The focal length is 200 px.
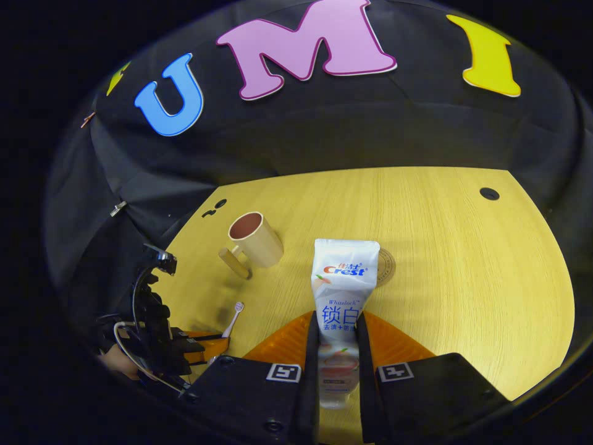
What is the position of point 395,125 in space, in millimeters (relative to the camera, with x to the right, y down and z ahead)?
(227, -273, 387)

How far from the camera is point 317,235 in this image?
0.431m

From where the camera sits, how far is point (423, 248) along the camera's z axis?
0.978 ft

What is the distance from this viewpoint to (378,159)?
20.03 inches

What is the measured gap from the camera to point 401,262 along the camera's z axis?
29.9 cm

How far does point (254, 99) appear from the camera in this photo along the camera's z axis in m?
0.400

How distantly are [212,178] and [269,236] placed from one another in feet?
1.791

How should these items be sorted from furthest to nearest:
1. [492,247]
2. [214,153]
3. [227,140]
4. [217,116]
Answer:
[214,153], [227,140], [217,116], [492,247]

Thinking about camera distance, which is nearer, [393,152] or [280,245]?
[280,245]

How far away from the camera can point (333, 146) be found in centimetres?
51.0

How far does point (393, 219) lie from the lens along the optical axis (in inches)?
14.99

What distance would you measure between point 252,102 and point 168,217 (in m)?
0.793

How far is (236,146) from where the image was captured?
578 millimetres

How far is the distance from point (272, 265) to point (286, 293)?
0.276 feet

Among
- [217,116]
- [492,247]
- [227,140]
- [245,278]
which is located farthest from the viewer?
[227,140]

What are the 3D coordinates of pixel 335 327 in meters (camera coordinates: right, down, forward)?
(0.021, 0.074, 0.107)

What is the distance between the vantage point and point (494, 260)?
206 millimetres

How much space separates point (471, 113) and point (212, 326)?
0.797 m

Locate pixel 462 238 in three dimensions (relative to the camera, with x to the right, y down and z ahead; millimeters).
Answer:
(301, 33, 270)

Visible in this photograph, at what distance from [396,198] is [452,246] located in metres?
0.192

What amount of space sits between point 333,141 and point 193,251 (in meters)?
0.556

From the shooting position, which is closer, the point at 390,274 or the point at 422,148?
the point at 390,274

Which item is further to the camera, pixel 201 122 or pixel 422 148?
pixel 201 122
